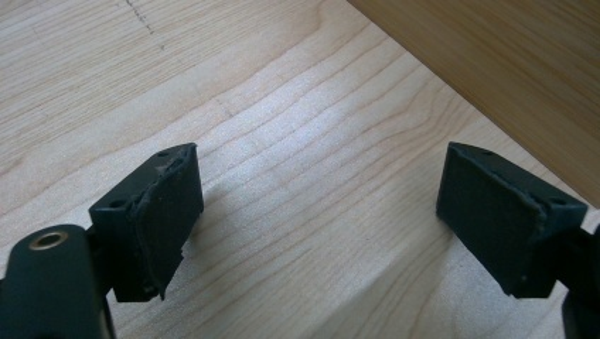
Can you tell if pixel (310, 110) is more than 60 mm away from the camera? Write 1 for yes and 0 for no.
1

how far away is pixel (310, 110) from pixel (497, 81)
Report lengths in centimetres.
~6.5 cm

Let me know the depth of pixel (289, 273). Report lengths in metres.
~0.092 m

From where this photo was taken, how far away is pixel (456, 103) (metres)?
~0.118 m

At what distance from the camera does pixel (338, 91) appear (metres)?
~0.120 m

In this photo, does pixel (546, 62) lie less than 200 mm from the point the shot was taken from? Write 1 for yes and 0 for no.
1

